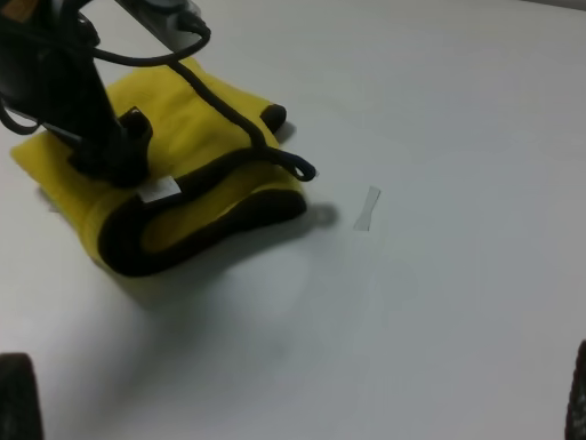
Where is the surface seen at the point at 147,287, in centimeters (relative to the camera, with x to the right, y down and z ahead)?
(-9.7, 4.5, 46.6)

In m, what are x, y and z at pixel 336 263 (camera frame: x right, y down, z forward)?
(0.030, 0.030, 0.474)

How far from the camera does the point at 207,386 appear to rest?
417 millimetres

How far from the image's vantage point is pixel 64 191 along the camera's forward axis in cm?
46.8

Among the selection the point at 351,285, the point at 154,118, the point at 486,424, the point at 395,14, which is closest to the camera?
the point at 486,424

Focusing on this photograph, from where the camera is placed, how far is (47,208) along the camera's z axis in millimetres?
514

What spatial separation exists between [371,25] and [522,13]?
142mm

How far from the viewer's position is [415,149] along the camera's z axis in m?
0.546

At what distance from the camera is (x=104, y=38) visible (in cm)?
65.4

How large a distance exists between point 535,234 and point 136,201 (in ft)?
0.895

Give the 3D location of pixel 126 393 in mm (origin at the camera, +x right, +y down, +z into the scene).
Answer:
(-99, 103, 415)

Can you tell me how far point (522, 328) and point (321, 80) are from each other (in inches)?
10.95

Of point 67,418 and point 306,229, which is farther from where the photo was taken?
point 306,229

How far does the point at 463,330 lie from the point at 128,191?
0.772 ft

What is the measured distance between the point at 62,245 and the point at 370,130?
0.252 metres

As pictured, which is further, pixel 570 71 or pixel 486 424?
pixel 570 71

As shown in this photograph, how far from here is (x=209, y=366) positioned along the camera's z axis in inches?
16.74

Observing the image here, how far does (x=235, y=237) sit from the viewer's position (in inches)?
19.38

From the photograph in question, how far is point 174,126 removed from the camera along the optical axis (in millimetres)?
530

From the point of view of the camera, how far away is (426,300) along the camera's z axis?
453 millimetres

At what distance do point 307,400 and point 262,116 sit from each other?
0.755 ft

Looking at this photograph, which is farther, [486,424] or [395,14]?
[395,14]

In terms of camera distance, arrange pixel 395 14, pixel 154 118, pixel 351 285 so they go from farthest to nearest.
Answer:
pixel 395 14 → pixel 154 118 → pixel 351 285
